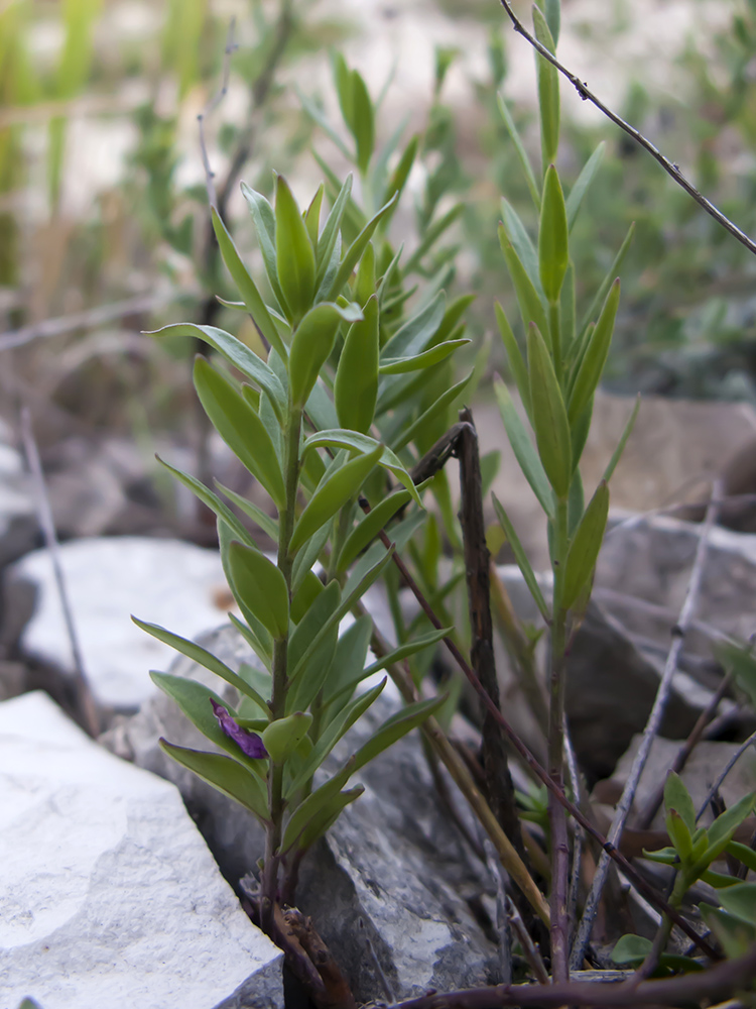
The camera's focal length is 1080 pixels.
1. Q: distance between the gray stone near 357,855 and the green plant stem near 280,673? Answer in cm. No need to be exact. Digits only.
5
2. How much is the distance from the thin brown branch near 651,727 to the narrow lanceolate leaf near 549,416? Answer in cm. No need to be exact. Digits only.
6
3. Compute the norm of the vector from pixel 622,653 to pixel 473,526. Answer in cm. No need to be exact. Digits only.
7
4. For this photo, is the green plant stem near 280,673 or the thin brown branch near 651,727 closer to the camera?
green plant stem
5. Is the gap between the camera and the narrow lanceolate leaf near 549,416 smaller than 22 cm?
yes
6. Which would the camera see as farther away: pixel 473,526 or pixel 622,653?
pixel 622,653
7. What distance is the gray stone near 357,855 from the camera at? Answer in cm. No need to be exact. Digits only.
18
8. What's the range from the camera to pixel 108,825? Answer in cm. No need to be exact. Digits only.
18
